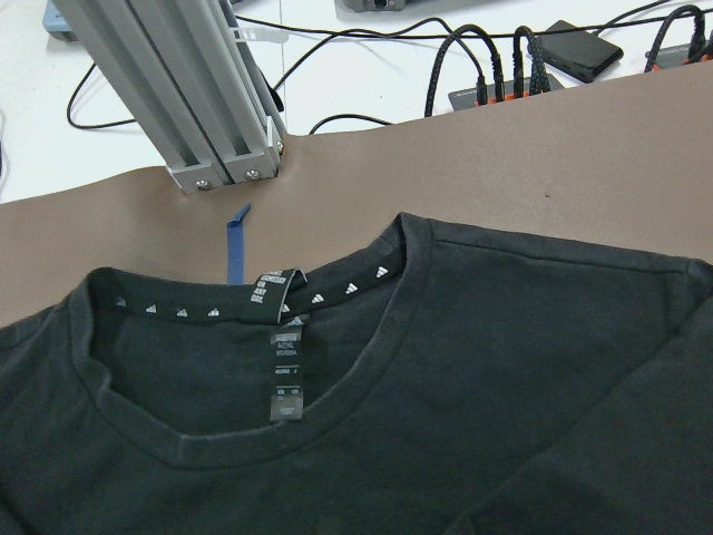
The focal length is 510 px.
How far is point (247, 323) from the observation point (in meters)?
0.280

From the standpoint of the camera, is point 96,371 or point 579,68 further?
point 579,68

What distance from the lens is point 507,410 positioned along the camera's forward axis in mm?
238

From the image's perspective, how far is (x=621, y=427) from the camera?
22.8 cm

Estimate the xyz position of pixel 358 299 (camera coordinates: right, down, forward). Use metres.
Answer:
(0.000, 0.018, 0.279)

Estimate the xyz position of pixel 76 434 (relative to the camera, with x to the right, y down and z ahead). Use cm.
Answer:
(-14.4, 8.6, 26.3)

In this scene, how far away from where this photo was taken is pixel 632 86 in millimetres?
323

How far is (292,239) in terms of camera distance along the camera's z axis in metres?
0.308

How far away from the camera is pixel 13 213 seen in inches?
14.12

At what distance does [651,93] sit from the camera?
318 mm

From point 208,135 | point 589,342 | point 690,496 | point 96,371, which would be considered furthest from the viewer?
point 208,135

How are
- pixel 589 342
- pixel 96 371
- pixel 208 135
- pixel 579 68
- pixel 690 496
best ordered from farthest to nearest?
pixel 579 68 → pixel 208 135 → pixel 96 371 → pixel 589 342 → pixel 690 496

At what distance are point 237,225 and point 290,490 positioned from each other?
15.8 cm

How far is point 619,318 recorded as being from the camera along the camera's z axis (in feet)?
0.819

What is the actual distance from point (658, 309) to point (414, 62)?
14.35 inches

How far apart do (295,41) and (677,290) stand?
47.3 centimetres

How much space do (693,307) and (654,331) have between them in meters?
0.022

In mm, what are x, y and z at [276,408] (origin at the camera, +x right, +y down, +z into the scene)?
(-40, 70, 252)

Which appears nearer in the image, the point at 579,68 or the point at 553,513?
the point at 553,513

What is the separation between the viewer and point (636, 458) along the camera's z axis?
22.1cm

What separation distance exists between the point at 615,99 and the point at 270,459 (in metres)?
0.290

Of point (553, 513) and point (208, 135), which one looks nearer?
point (553, 513)

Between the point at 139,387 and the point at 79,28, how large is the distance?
0.581ft
